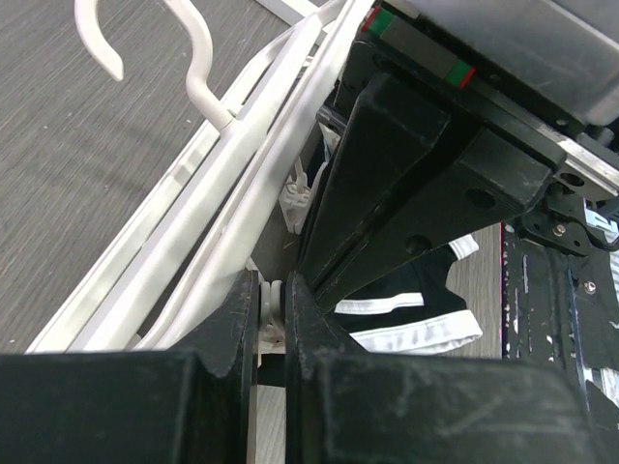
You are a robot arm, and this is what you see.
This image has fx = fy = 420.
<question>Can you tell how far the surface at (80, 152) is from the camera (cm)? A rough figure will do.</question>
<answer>Looks like 29 centimeters.</answer>
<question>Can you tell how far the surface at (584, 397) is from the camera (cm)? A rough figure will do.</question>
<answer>Looks like 3 centimeters.</answer>
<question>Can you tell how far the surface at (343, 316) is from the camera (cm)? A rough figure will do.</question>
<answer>Looks like 28 centimeters.</answer>
